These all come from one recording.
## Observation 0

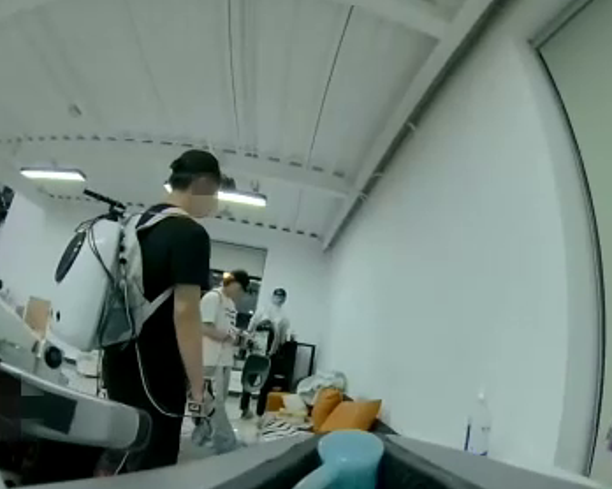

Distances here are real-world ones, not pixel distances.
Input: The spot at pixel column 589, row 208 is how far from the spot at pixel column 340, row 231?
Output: About 349.3 cm
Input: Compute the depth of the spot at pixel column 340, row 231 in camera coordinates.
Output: About 404.1 cm
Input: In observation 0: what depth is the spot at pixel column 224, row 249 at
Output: About 466.8 cm
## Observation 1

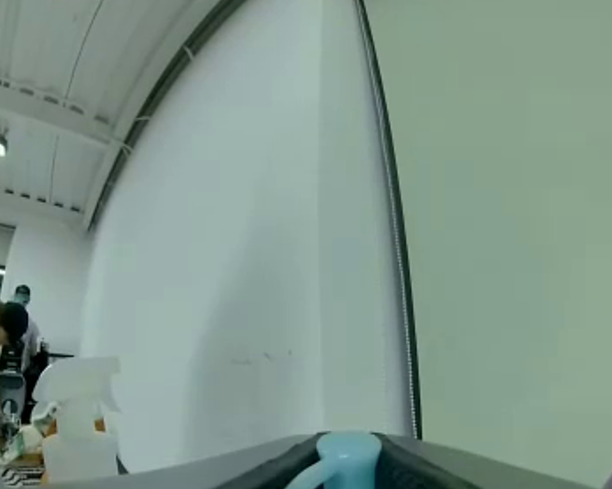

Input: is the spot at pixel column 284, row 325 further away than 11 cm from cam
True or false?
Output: True
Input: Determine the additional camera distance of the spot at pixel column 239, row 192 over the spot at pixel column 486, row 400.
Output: About 18.3 cm
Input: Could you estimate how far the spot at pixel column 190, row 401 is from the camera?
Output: About 36.4 cm
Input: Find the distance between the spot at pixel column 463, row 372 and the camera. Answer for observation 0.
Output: About 77.8 cm
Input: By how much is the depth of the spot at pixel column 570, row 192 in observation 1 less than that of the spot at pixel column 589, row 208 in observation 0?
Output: 32.6 cm
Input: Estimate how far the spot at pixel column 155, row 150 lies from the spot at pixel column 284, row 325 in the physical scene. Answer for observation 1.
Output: About 122.7 cm
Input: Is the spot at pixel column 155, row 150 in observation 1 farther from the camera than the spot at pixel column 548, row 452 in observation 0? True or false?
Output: True
